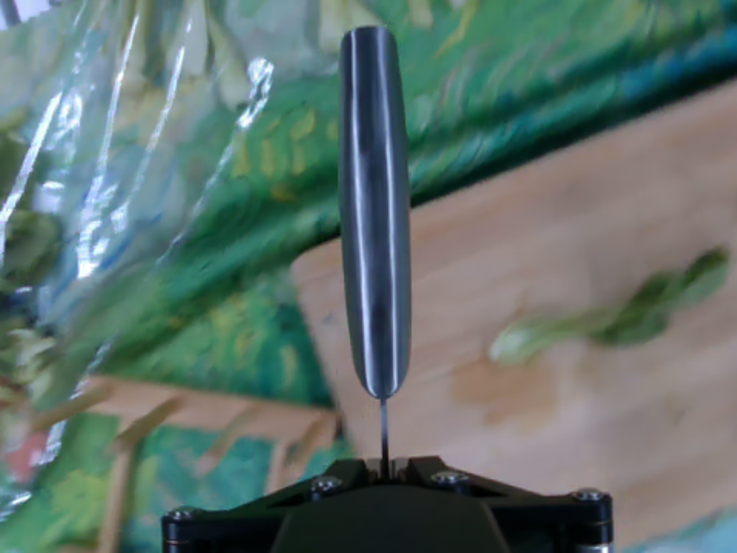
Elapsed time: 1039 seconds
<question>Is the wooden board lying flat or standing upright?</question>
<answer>Lying flat.</answer>
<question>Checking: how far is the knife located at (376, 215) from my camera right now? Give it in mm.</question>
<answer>roughly 161 mm</answer>
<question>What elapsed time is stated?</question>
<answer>The stated elapsed time is 1039 seconds.</answer>
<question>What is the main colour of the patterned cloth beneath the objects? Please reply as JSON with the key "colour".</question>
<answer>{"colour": "green"}</answer>
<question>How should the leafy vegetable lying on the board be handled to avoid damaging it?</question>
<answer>Grip it gently by the stem.</answer>
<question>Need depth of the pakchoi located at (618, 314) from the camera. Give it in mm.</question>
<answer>roughly 405 mm</answer>
